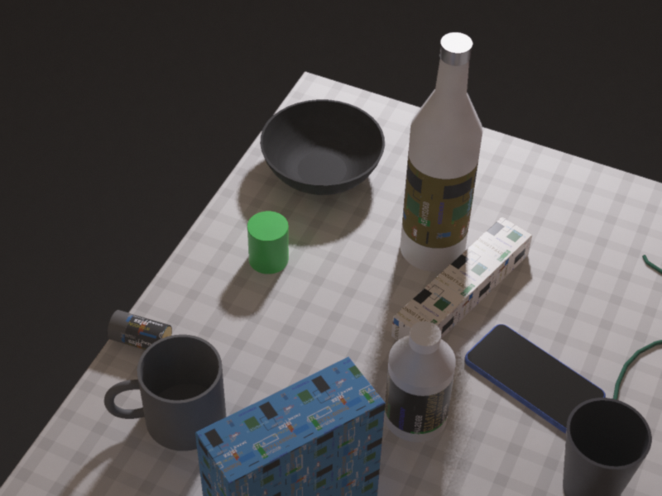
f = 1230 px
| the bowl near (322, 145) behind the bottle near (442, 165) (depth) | 0.8 feet |
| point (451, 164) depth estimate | 4.2 feet |
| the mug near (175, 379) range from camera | 4.2 feet |
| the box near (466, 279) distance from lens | 4.4 feet |
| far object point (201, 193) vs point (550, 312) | Point (201, 193) |
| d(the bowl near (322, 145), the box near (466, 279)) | 1.0 feet |
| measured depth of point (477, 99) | 9.9 feet |
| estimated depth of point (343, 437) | 3.4 feet |
